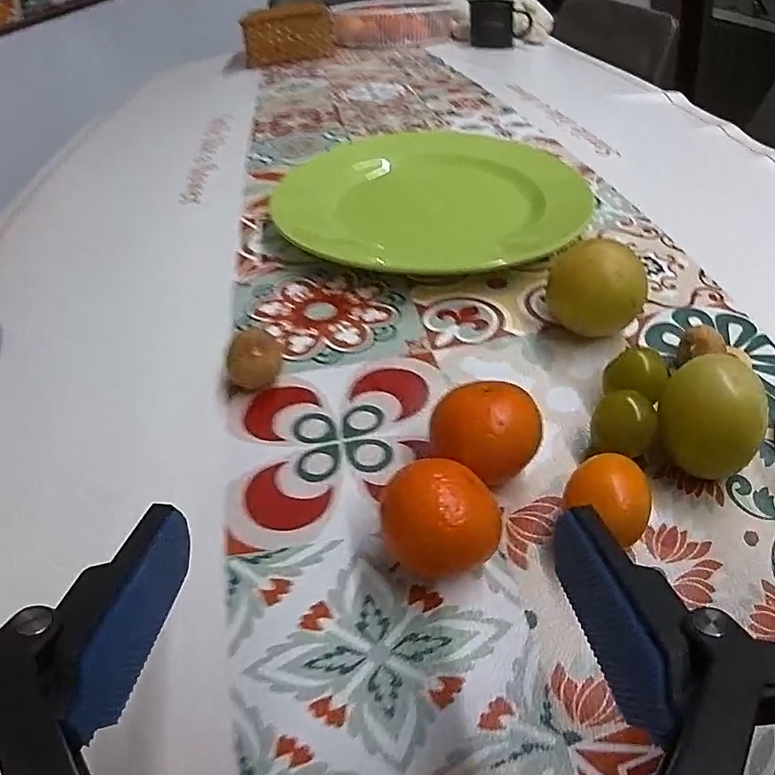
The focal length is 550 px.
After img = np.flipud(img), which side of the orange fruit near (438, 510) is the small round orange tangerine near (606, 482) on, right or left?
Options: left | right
right
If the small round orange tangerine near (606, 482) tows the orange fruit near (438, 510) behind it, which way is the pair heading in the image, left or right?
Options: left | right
right
